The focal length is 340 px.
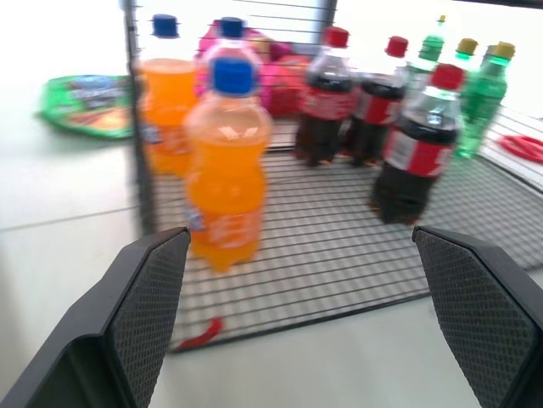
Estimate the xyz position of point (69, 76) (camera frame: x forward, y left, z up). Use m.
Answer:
(0.511, 0.309, 0.197)

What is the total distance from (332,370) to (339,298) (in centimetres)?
6.1

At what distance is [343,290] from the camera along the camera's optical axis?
0.277 m

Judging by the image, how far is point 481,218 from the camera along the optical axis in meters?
0.382

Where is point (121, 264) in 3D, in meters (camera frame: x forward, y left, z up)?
(0.073, 0.033, -0.013)

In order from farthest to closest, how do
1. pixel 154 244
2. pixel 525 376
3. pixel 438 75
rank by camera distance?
pixel 438 75
pixel 154 244
pixel 525 376

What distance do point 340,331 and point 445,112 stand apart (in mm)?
207

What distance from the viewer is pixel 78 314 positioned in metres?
0.061

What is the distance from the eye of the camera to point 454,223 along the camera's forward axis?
0.371m

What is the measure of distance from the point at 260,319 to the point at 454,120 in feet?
0.783

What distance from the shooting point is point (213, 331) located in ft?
0.769

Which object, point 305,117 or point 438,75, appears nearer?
point 438,75

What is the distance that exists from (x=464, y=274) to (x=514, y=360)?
0.021m

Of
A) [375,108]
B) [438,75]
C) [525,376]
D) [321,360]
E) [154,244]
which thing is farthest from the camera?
[375,108]

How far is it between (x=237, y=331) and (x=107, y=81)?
46.5cm

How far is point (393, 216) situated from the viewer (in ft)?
1.133

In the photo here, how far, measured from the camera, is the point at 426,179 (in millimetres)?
314

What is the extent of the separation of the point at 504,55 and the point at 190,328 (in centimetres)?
47.4

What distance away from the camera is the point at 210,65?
0.202 m

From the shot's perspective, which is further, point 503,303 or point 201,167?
point 201,167

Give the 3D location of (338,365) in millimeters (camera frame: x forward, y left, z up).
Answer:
(224, -46, -108)

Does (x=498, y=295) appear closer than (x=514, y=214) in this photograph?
Yes

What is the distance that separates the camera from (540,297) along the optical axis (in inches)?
2.48
